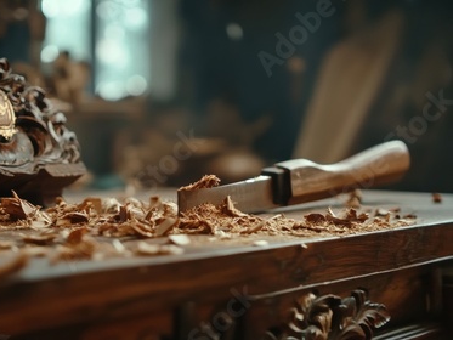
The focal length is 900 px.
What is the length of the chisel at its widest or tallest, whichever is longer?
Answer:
25.9 centimetres.
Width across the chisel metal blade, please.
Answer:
2.7 centimetres.
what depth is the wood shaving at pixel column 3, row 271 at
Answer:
64.3 centimetres.
